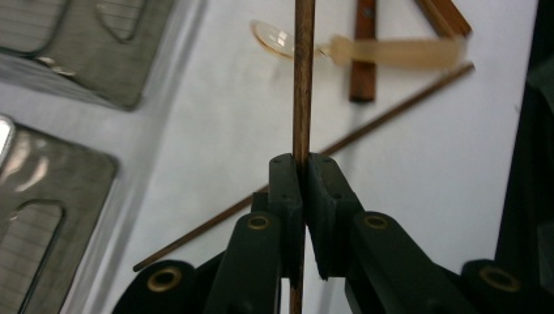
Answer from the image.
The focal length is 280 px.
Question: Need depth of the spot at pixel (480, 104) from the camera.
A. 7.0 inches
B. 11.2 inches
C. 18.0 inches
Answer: A

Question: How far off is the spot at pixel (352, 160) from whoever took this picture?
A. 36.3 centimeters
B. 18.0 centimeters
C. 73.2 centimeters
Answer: B

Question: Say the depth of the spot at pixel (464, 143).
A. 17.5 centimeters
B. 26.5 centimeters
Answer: A

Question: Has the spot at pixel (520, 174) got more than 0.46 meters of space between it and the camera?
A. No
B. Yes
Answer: A

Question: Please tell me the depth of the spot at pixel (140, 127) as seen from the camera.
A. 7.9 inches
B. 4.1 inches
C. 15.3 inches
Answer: A

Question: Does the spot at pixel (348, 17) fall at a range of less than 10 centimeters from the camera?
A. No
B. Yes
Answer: A

